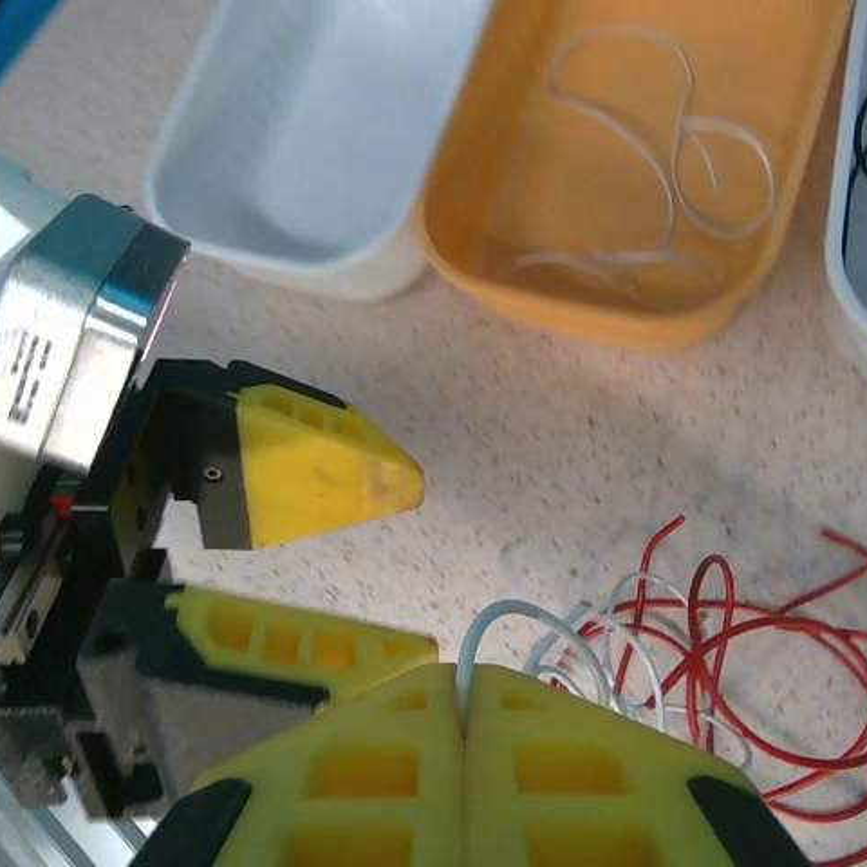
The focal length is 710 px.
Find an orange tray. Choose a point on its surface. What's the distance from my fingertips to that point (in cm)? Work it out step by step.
Where the fingertips would meet: pixel (466, 703), depth ≈ 9.3 cm
Orange tray: pixel (598, 288), depth ≈ 36.2 cm
Forward = object depth - fingertip depth = 36.2 - 9.3 = 26.9 cm
Right of the fingertips ≈ 7.2 cm
Down from the fingertips ≈ -11.3 cm
Straight-line distance = √(forward² + right² + down²) = √(26.9² + 7.2² + (-11.3)²) = 30.1 cm
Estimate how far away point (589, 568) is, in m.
0.335
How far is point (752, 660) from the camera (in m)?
0.308
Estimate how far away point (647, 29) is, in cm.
39.1
